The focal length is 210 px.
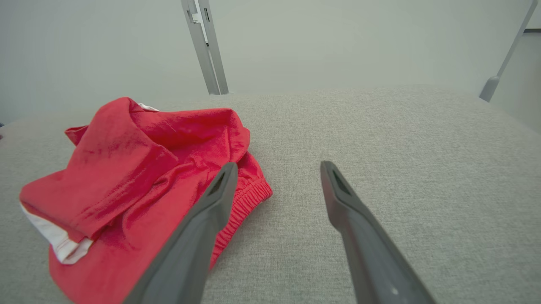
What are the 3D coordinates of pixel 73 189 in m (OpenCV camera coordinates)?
(-0.155, 0.031, 0.160)

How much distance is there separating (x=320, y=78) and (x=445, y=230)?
2.123 feet

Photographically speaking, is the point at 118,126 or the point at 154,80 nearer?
the point at 118,126

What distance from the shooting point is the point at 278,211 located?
0.19m

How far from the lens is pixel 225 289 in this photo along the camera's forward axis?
146 millimetres

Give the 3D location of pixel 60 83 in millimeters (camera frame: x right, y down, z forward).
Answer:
(-799, -256, 767)

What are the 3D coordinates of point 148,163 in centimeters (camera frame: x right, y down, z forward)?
(-10.0, 1.0, 17.2)

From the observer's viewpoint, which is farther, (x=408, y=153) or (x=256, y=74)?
(x=256, y=74)

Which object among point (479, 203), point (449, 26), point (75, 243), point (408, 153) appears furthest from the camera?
point (449, 26)

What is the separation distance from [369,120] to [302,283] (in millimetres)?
228

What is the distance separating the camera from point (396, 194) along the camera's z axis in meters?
0.19

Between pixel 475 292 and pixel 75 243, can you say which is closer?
pixel 475 292

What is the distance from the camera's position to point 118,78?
2.460ft

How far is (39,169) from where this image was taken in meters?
0.27

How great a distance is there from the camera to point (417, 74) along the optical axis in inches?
27.57

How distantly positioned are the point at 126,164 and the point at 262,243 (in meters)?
0.13

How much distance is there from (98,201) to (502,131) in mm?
441

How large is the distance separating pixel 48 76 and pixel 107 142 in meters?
0.95

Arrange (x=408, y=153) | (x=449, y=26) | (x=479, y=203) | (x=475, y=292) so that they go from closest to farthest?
(x=475, y=292), (x=479, y=203), (x=408, y=153), (x=449, y=26)

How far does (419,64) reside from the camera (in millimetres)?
680

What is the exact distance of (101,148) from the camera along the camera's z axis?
174mm

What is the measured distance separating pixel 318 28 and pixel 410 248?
25.79 inches

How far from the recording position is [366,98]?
1.156 ft
